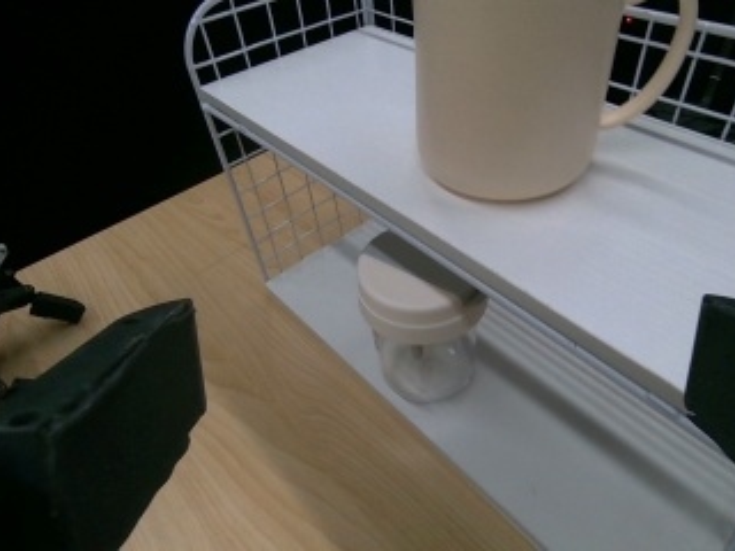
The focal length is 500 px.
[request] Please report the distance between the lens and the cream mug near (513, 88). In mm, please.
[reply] 180 mm
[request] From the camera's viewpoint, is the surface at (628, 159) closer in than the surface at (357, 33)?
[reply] Yes
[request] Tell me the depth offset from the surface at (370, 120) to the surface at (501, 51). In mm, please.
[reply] -117 mm
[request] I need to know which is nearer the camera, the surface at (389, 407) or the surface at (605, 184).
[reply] The surface at (605, 184)
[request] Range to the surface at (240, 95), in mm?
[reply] 336 mm
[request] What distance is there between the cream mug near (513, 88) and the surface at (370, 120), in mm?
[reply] 124 mm
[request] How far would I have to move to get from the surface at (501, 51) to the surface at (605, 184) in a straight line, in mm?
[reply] 88 mm
